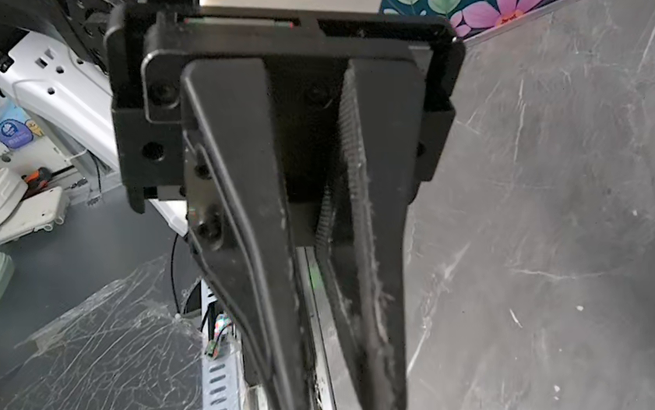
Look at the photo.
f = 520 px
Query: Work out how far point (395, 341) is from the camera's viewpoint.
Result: 104 mm.
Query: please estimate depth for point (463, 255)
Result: 517 mm.
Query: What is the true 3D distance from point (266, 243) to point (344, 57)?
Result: 52 mm.
